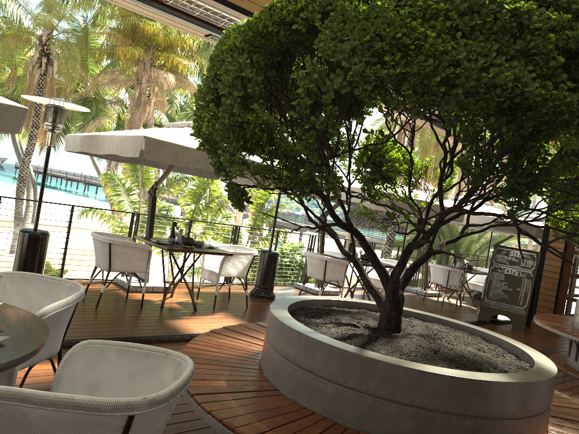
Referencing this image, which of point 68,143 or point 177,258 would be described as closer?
point 68,143

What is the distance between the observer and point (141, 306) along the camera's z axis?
5760mm

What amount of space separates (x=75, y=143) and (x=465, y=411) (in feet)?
17.9

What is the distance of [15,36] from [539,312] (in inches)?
760

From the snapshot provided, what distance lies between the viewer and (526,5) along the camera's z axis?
164 centimetres

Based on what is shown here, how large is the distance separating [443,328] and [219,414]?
5.94ft

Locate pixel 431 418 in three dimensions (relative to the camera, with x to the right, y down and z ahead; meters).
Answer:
(0.61, 0.91, 2.16)

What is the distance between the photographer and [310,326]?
2.81 metres

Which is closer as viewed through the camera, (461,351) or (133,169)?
(461,351)

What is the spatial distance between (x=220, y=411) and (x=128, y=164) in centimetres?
1189

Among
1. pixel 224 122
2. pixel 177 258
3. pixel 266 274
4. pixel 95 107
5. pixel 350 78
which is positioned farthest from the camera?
pixel 95 107

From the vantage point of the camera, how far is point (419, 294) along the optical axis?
36.3ft

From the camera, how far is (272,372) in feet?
8.63

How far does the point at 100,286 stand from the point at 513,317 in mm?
6722

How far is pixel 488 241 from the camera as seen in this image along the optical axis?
54.7 feet

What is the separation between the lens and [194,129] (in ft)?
8.92

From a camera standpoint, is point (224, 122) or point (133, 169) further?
point (133, 169)

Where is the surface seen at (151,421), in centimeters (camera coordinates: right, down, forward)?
(-45, 71, 165)

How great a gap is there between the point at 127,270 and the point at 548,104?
16.2ft

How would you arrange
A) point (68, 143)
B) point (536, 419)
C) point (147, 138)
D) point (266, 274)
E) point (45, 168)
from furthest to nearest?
point (266, 274) → point (68, 143) → point (45, 168) → point (147, 138) → point (536, 419)

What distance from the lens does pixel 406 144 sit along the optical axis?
18894 millimetres

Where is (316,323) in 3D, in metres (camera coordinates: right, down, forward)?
(0.16, 0.67, 2.87)

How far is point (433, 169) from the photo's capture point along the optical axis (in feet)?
162
